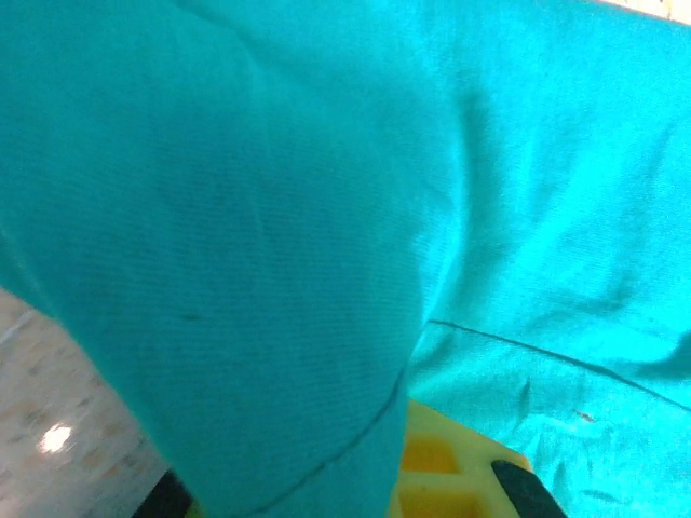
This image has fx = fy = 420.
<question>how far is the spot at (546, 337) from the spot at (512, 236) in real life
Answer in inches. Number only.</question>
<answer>1.1</answer>
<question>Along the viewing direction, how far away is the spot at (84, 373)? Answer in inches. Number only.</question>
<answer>3.4</answer>
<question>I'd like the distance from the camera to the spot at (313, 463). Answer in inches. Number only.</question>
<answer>2.5</answer>
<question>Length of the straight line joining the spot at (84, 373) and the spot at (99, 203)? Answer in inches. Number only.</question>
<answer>1.5</answer>
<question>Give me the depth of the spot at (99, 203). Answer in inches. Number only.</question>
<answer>2.7</answer>
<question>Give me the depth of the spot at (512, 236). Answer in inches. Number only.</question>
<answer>4.1</answer>
